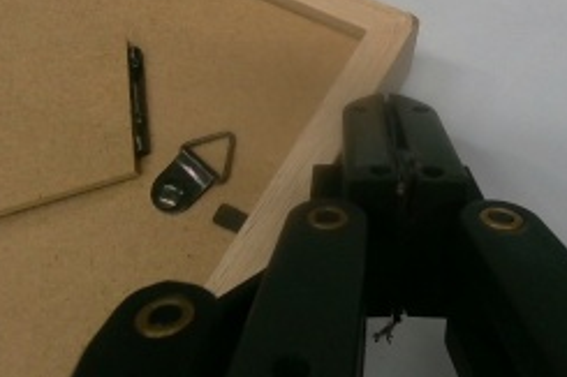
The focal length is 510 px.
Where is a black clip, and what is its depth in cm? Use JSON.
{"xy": [186, 179], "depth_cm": 9.5}
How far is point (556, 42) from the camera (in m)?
0.15
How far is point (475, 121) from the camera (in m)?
0.14
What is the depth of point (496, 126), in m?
0.14
